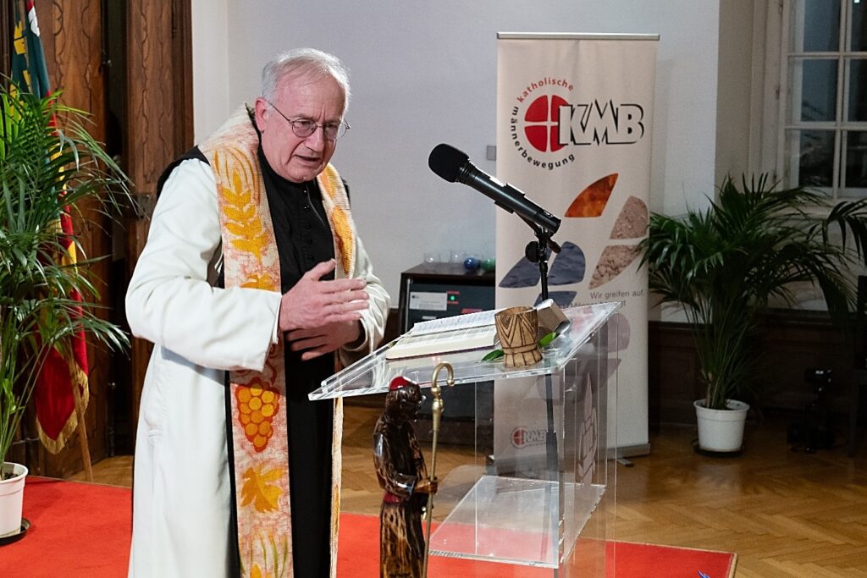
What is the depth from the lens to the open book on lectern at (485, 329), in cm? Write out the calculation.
Edge pixels: (386, 351), (567, 318)
Actual span across the line of sight ≈ 38.2 cm
Span in pixels = √((567 - 386)² + (351 - 318)²) = 184 px
Focal length ≈ 1100 px
Depth = focal length · actual span / span in pixels = 1100 · 38.2 / 184 = 228.4 cm
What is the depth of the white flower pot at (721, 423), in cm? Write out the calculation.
Edge pixels: (694, 407), (749, 407)
Actual span across the line of sight ≈ 27.5 cm
Span in pixels = 749 - 694 = 55 px
Depth = focal length · actual span / span in pixels = 1100 · 27.5 / 55 = 550.0 cm
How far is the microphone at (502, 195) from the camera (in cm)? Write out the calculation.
Edge pixels: (430, 152), (558, 228)
Actual span across the line of sight ≈ 34.3 cm
Span in pixels = √((558 - 430)² + (228 - 152)²) = 149 px
Depth = focal length · actual span / span in pixels = 1100 · 34.3 / 149 = 253.2 cm
